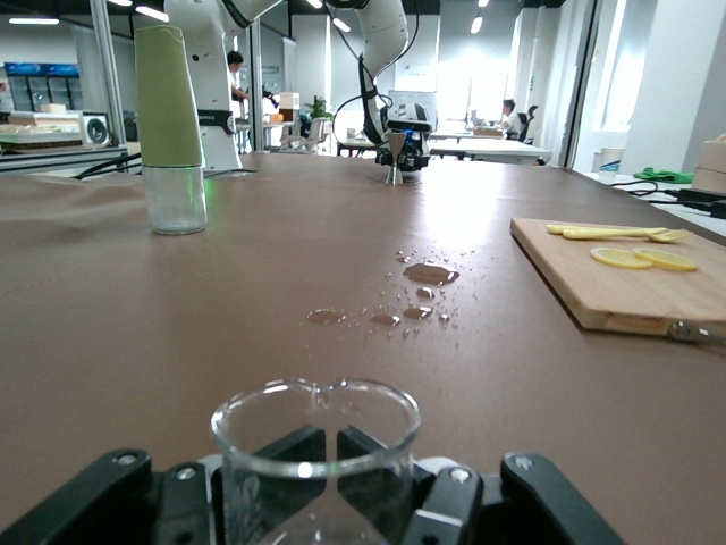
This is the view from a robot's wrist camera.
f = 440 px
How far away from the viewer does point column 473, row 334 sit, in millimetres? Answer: 321
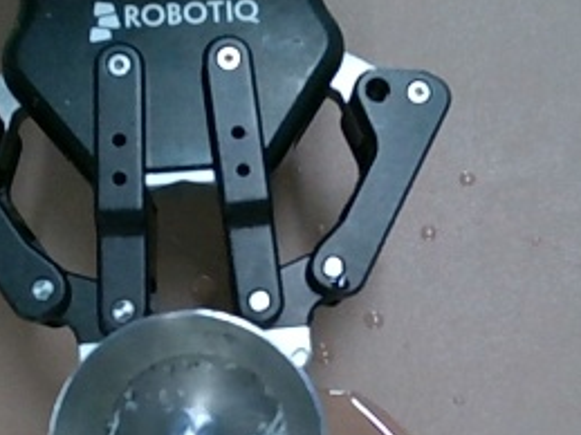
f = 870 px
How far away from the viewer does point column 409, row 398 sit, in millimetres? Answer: 270
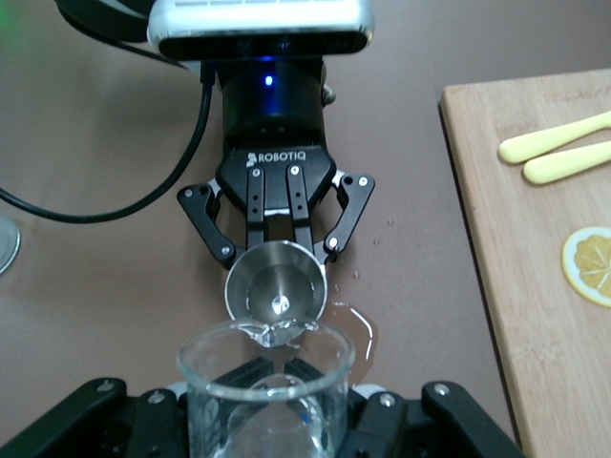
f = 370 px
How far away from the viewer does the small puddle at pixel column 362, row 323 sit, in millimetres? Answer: 284
